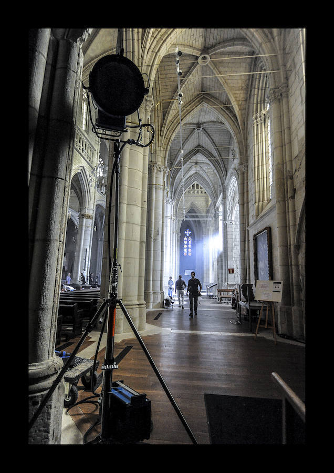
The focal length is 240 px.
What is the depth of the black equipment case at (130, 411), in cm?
153.3
